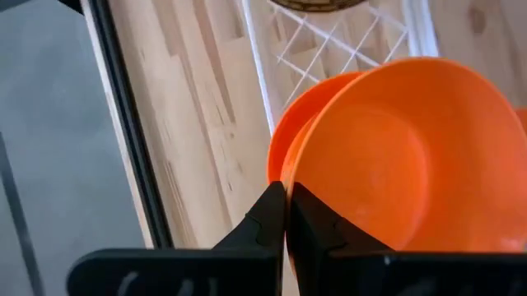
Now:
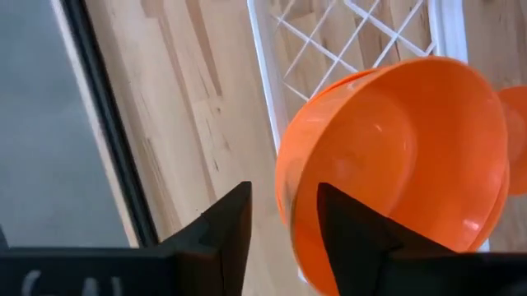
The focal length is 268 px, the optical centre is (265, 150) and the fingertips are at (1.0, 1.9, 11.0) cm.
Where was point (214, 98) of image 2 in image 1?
[228, 125]
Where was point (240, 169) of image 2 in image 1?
[251, 190]
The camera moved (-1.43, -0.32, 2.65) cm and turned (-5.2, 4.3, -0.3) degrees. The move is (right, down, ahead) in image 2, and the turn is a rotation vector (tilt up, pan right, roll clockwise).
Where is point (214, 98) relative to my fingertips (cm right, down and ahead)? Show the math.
Match in image 1: (228, 125)
Lens distortion: small
With the camera's turn undone = (228, 125) rotated by (5.2, -4.3, 0.3) degrees = (207, 99)
Shift in x = 207 - 214 = -7 px, too small to triangulate
Depth by eye ≈ 34.0 cm
Right of the camera = (x - centre x) · depth / focal length = (214 - 265) · 34.0 / 268 = -6.5 cm
Down from the camera = (y - centre y) · depth / focal length = (98 - 150) · 34.0 / 268 = -6.6 cm
From the fingertips = (right, down, depth) - fingertips = (-6.5, -6.6, 34.0) - (1.0, 1.9, 11.0) = (-7.5, -8.5, 23.0) cm
Between the fingers? no
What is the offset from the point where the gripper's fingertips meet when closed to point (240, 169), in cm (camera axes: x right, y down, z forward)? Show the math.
Match in image 1: (251, 190)
Lens distortion: small
With the camera's turn undone = (251, 190) rotated by (5.2, -4.3, 0.3) degrees = (231, 165)
Shift in x = 231 - 240 = -9 px, too small to triangulate
Depth by eye ≈ 35.0 cm
Right of the camera = (x - centre x) · depth / focal length = (240 - 265) · 35.0 / 268 = -3.3 cm
Down from the camera = (y - centre y) · depth / focal length = (169 - 150) · 35.0 / 268 = 2.5 cm
From the fingertips = (right, down, depth) - fingertips = (-3.3, 2.5, 35.0) - (1.0, 1.9, 11.0) = (-4.3, 0.6, 24.0) cm
Between the fingers? no
